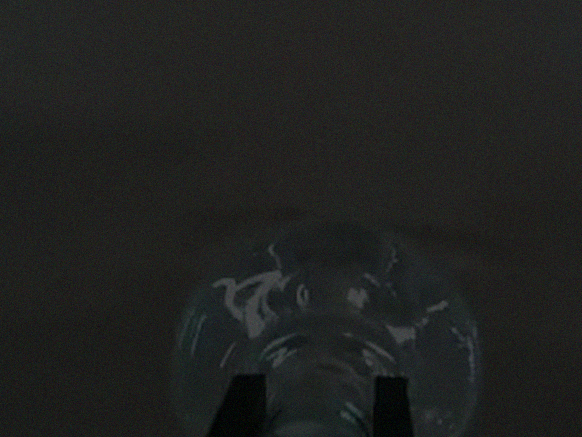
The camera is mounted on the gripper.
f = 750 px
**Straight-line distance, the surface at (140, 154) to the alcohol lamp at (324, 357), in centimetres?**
9.6cm

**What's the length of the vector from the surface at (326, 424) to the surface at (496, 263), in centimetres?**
10.6cm

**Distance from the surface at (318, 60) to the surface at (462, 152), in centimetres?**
5.1cm

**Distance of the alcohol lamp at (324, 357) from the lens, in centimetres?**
16.5cm

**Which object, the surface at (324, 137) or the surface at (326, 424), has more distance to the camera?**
the surface at (324, 137)

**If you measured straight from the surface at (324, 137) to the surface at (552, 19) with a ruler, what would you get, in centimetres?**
7.6cm

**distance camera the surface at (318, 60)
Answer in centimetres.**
21.9cm

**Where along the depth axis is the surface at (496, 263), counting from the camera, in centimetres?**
22.5cm

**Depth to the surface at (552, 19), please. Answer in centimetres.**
21.2cm

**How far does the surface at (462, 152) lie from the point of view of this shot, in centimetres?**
22.0cm

